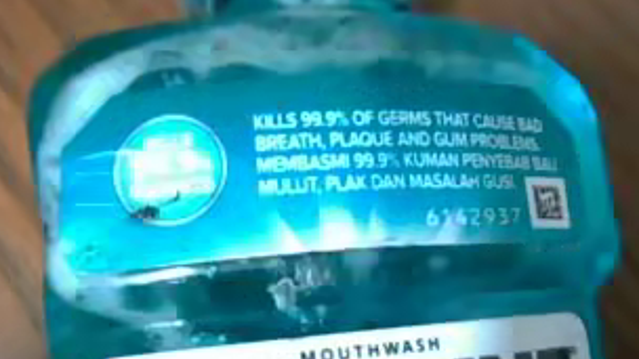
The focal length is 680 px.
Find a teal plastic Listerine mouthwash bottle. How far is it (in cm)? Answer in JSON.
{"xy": [333, 244], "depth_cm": 6.8}
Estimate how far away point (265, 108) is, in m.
0.07
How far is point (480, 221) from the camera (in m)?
0.07
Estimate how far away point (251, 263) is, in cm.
6.7
